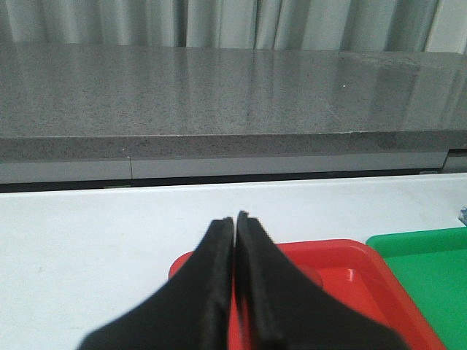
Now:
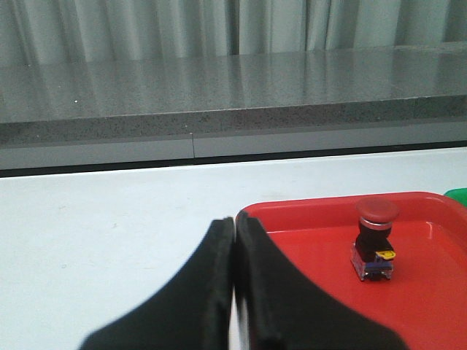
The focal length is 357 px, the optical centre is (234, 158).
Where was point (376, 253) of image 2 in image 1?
hidden
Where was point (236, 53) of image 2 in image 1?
[183, 45]
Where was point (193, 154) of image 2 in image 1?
[131, 175]
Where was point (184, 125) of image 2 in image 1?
[121, 149]
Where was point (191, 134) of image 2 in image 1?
[128, 157]
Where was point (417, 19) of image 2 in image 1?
[363, 25]
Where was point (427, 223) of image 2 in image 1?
[349, 270]
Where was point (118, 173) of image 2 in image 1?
[47, 197]
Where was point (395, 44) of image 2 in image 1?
[341, 47]
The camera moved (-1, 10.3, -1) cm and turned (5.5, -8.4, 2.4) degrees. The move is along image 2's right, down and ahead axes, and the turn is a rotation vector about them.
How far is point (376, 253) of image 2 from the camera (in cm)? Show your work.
Match in image 1: hidden, so can't triangulate
Depth ≈ 34.1 cm
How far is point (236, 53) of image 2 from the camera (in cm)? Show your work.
Match in image 1: (183, 45)
Lens distortion: small
With the camera's turn undone = (183, 45) rotated by (-5.5, 8.4, -2.4) degrees = (233, 84)
Disparity in y = 84 - 53 = 31 px
Pixels from centre = 84 - 158 = -74 px
Depth = (focal length × move down - pixels from centre × move ahead) / disparity = (357 × 10.3 - (-74) × (-1)) / 31 = (3677.1 - 74) / 31 = 3603.1 / 31 = 116.2 cm
